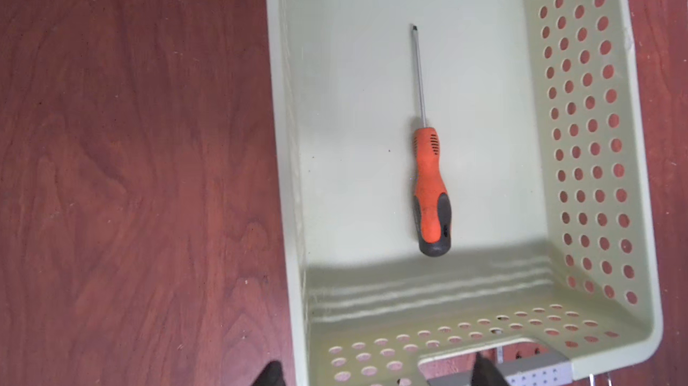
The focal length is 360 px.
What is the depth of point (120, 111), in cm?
22.7
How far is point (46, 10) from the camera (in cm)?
22.3
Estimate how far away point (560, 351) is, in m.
0.204
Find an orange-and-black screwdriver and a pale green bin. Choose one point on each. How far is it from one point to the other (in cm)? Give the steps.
Orange-and-black screwdriver: at (430, 194), depth ≈ 24.8 cm
Pale green bin: at (583, 86), depth ≈ 25.6 cm
Difference across the image ≈ 13.0 cm
Depth difference = 25.6 − 24.8 = 0.8 cm
Distance = √(difference across the image² + depth difference²) = √(13.0² + 0.8²) = 13.0 cm
